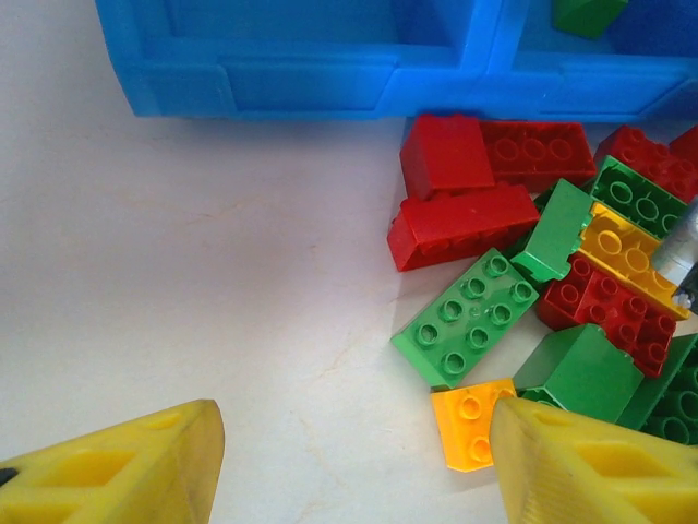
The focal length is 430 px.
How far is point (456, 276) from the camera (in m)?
0.215
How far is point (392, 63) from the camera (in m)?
0.181
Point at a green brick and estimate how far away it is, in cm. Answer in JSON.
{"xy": [618, 186], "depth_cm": 22.7}
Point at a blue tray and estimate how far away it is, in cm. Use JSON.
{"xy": [200, 59], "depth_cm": 16.4}
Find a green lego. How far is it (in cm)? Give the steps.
Pixel: (447, 338)
Endpoints: (416, 368), (519, 275)
Apparent size = sqrt((519 - 416)^2 + (368 - 275)^2) = 139 px
Real size ≈ 6.5 cm
Depth = focal length * real size / apparent size = 430 * 6.5 / 139 = 20.1 cm
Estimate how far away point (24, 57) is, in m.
0.215
